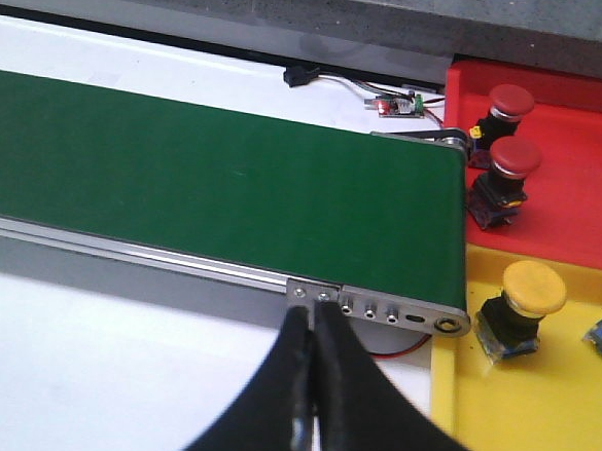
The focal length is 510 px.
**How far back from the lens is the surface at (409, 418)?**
about 7.2 centimeters

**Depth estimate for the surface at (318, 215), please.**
about 34.9 centimeters

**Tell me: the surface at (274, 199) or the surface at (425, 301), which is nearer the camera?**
the surface at (425, 301)

